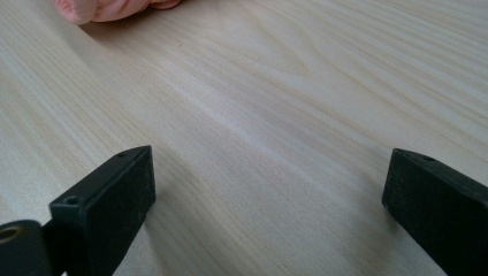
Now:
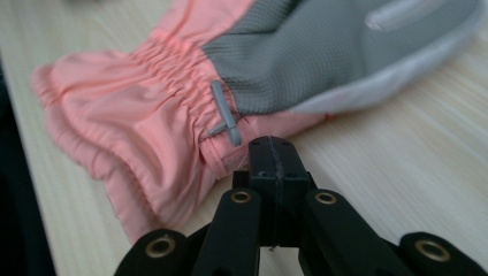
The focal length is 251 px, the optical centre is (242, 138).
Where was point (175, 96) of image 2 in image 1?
out of view
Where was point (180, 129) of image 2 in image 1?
out of view
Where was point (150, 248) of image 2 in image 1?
on the gripper
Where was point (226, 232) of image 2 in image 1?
on the gripper
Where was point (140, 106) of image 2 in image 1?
out of view
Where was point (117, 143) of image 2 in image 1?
out of view
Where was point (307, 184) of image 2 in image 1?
on the gripper
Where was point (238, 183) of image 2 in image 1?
on the gripper
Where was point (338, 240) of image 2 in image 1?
on the gripper
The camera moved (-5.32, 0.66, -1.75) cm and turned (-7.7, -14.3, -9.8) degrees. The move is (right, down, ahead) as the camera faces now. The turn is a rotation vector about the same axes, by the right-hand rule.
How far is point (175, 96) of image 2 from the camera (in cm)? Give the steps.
In image 1: out of view, so can't triangulate
Depth ≈ 12.6 cm
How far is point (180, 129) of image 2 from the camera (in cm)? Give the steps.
In image 1: out of view, so can't triangulate
Depth ≈ 11.1 cm
